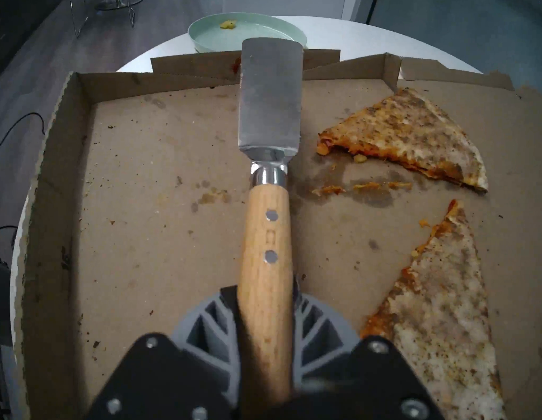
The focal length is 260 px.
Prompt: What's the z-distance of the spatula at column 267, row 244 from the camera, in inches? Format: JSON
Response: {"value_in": 4.2}

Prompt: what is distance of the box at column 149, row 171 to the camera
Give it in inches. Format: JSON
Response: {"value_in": 8.8}

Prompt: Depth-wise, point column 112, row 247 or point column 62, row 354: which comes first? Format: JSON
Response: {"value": "point column 62, row 354"}

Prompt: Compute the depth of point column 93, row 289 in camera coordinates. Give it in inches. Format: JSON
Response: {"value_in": 6.3}

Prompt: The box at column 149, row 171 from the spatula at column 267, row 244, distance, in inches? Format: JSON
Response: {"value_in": 6.6}

